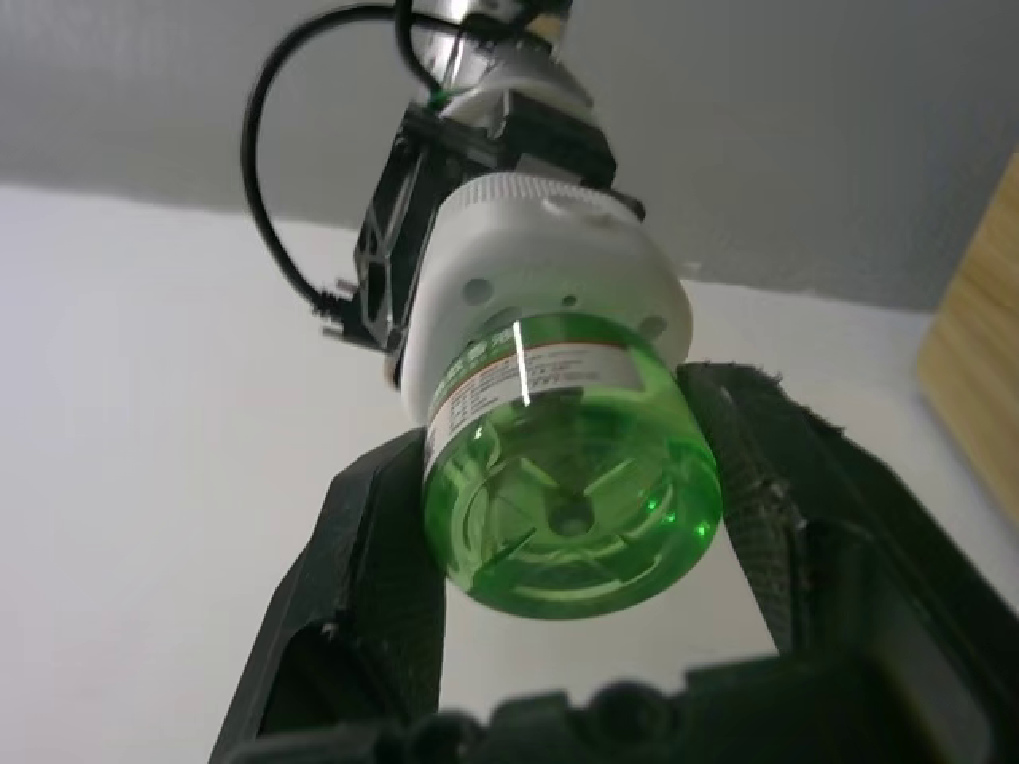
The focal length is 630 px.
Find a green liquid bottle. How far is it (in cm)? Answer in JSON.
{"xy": [575, 500], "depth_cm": 8.6}
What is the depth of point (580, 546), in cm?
8.8
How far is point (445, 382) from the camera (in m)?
0.10
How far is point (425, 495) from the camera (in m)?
0.09
